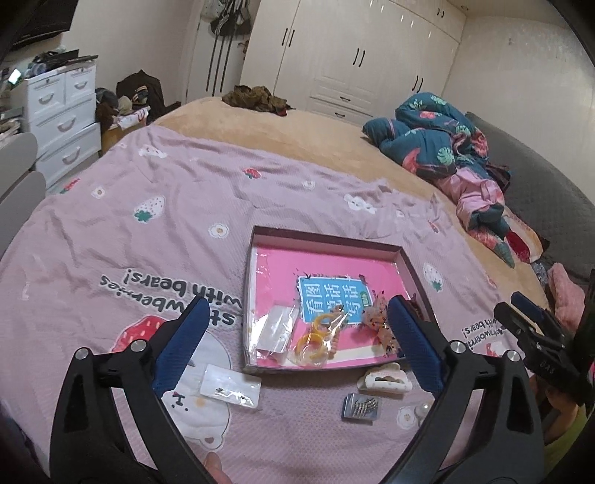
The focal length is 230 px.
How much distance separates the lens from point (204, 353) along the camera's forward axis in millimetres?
230

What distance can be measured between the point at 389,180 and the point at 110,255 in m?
0.92

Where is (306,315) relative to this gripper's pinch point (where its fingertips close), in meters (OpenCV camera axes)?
(0.013, 0.076, 0.180)

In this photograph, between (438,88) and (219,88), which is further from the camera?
(219,88)

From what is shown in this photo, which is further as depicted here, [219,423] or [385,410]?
[385,410]

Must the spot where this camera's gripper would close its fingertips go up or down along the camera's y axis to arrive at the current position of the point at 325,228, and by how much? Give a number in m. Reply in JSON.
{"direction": "up", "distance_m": 0.053}

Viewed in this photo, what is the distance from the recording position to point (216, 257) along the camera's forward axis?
0.33 m

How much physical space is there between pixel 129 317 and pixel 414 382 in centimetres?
40.7

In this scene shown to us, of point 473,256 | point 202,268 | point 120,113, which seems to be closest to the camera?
point 202,268

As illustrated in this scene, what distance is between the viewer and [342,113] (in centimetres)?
232.7

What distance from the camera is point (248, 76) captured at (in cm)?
200.2

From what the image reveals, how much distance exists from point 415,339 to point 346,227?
40.7cm

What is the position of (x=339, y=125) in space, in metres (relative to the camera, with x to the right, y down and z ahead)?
(0.287, -0.760, 1.414)

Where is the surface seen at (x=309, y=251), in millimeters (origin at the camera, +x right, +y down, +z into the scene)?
(23, 25, 410)

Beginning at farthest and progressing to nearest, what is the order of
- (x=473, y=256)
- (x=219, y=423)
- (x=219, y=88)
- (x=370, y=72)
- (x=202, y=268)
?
(x=219, y=88) → (x=370, y=72) → (x=473, y=256) → (x=202, y=268) → (x=219, y=423)

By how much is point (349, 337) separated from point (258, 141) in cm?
71.3

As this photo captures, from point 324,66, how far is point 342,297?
2.52m

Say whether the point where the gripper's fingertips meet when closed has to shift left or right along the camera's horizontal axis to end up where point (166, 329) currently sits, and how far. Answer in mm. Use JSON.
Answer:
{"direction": "left", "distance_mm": 52}

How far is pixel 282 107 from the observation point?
4.093ft

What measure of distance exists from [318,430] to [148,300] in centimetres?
26.7

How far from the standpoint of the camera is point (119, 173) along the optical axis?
397 millimetres

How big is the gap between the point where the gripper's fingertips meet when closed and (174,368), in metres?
0.08

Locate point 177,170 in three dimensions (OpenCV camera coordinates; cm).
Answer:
(-28.1, -15.7, 47.1)

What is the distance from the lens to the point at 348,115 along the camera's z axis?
2.35 metres

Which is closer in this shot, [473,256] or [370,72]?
[473,256]

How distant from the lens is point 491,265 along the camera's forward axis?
60.4cm

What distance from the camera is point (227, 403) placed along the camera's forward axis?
7.47 inches
